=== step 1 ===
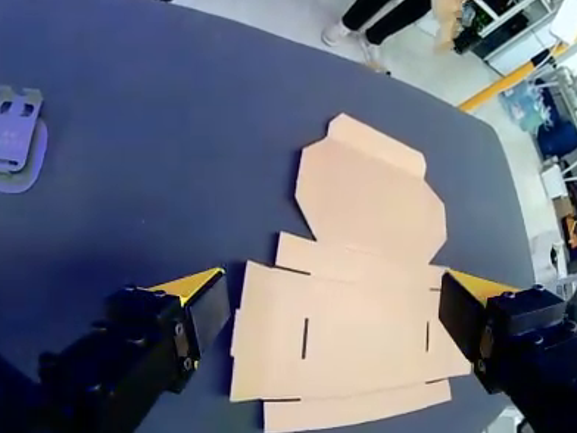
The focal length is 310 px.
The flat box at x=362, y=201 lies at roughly 38.7 cm from the camera.
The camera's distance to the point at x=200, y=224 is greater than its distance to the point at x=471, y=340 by 20.8 cm.
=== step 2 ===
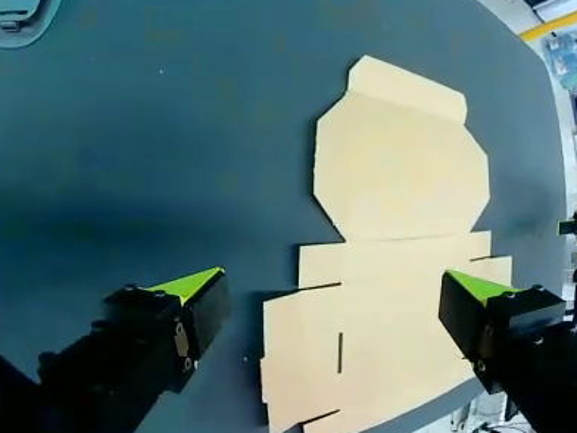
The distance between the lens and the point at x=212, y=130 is 22.4 cm.
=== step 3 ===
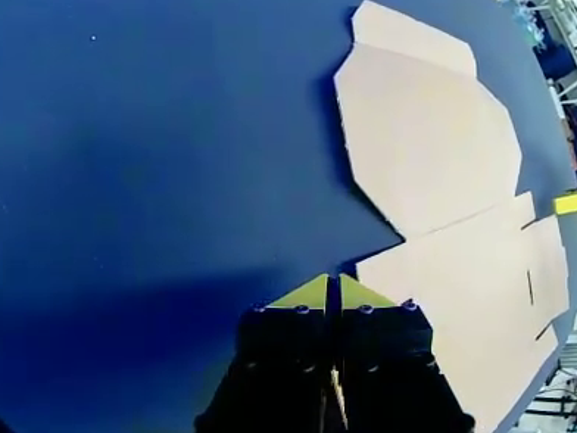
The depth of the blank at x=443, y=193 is 20.3 cm.
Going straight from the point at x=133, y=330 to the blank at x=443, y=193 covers 20.7 cm.
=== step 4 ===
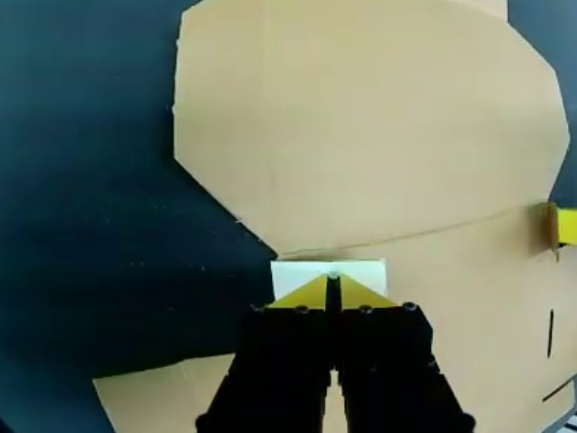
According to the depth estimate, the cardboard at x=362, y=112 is 12.9 cm from the camera.
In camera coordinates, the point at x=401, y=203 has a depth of 13.3 cm.
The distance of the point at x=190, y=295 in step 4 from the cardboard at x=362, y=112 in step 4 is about 10.6 cm.
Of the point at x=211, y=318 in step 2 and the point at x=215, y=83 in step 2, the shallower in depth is the point at x=211, y=318 in step 2.
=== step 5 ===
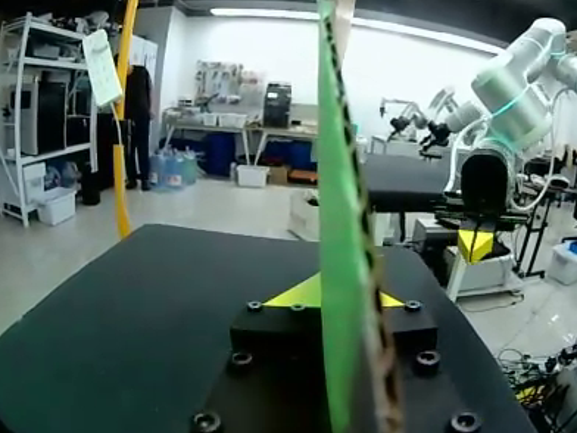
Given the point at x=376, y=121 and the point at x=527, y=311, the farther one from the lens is the point at x=376, y=121.
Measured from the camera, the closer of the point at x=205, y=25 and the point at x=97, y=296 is the point at x=97, y=296.
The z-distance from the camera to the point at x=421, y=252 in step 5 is 203.9 cm.
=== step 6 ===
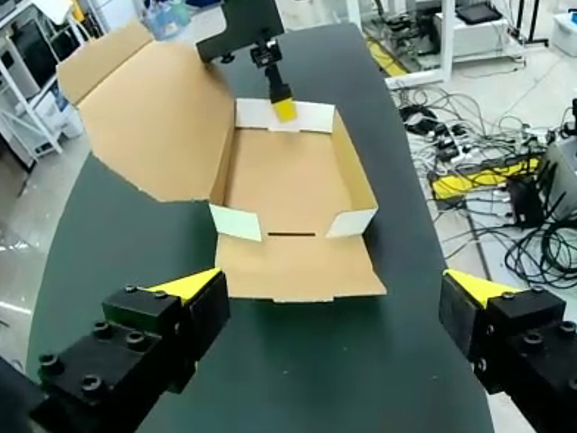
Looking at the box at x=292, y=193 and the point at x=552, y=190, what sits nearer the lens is the box at x=292, y=193.
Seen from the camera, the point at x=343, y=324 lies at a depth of 30.0 cm.
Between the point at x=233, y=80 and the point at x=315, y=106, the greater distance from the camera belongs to the point at x=233, y=80.
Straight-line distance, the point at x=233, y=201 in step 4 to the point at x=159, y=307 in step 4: 5.3 cm.
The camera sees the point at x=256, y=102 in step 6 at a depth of 39.3 cm.
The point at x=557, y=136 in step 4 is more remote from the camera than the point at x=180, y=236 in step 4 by 4.3 cm.
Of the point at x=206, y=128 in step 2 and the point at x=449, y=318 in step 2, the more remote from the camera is the point at x=206, y=128 in step 2.
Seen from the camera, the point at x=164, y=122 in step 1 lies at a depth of 29.6 cm.
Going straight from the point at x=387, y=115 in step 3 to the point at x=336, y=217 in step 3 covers 8.1 cm.
